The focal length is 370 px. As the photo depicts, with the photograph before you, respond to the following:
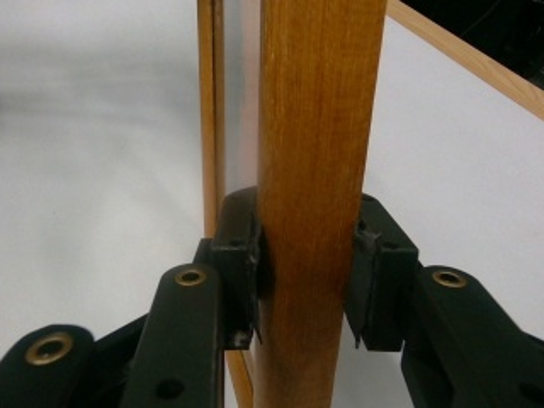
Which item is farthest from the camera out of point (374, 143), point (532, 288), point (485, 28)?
point (485, 28)

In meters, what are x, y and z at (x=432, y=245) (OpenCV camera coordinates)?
(0.108, 0.028, 0.253)

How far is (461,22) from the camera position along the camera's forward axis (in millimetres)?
1456

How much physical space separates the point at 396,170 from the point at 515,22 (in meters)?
1.628

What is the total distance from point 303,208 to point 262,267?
0.018 m

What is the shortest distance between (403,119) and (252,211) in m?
0.290

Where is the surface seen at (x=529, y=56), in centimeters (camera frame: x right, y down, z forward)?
(106.8, -61.1, 155.5)

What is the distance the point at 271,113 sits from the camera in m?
0.071

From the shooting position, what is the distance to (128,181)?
261 millimetres

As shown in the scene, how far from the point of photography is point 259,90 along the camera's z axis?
74mm

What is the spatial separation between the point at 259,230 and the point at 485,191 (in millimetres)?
268

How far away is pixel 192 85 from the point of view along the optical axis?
340mm

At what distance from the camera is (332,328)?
3.56 inches

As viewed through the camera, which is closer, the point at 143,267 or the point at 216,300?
the point at 216,300

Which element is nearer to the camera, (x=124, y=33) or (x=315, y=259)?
(x=315, y=259)

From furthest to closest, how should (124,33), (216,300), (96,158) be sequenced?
(124,33)
(96,158)
(216,300)

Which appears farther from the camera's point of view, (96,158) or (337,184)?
(96,158)

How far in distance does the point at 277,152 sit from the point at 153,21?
410 millimetres

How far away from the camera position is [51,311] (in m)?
0.197

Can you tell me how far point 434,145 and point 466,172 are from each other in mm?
36

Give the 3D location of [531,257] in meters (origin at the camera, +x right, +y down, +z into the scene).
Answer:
(0.175, 0.036, 0.254)

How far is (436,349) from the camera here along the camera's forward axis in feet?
0.201

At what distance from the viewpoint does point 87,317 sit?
197 mm
